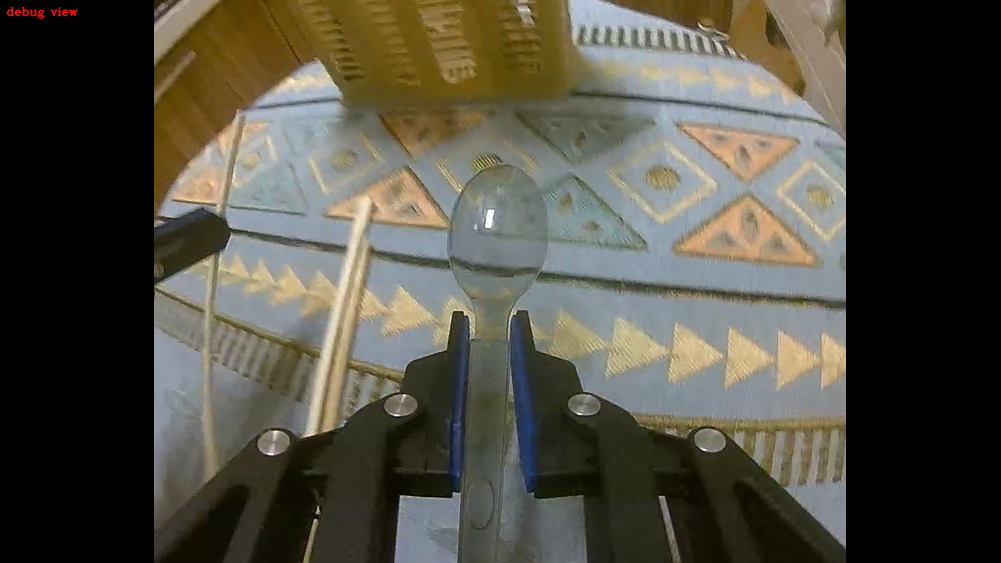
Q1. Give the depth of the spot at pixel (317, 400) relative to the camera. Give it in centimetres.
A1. 18.7

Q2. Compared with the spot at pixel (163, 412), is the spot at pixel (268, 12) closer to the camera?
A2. No

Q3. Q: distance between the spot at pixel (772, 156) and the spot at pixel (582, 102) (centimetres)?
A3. 12.8

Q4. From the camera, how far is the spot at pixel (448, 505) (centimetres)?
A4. 16.0

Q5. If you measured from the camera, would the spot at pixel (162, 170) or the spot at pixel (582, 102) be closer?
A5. spot at pixel (582, 102)

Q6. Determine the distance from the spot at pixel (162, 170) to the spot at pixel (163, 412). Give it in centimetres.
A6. 53.6

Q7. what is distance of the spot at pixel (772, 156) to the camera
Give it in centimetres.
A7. 20.0

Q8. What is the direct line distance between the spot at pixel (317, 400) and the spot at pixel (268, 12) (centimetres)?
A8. 86.8

